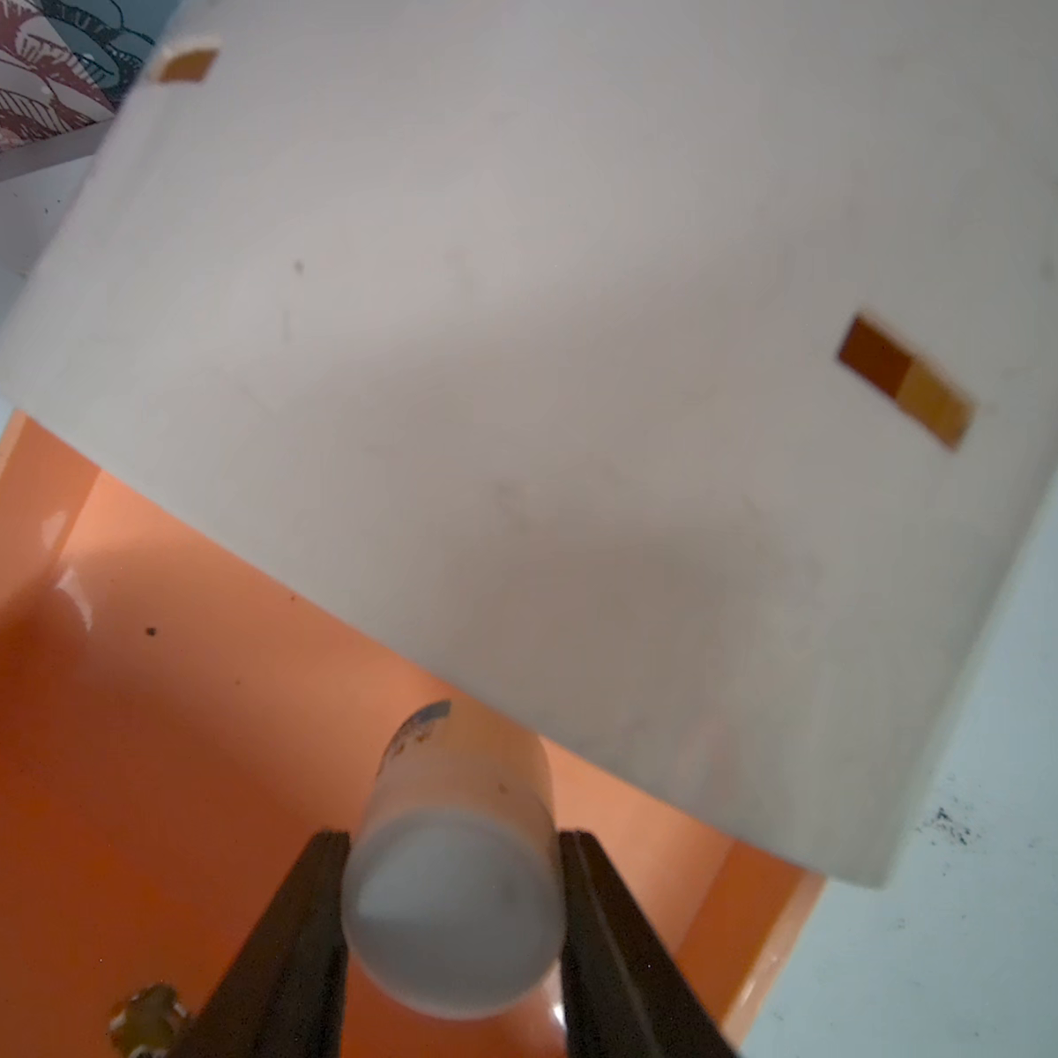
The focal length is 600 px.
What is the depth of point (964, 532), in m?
0.080
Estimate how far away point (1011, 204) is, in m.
0.076
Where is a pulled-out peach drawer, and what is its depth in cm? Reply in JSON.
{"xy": [39, 825], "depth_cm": 14.9}
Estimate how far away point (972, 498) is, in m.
0.080
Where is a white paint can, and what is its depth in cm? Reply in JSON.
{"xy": [450, 915], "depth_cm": 8.0}
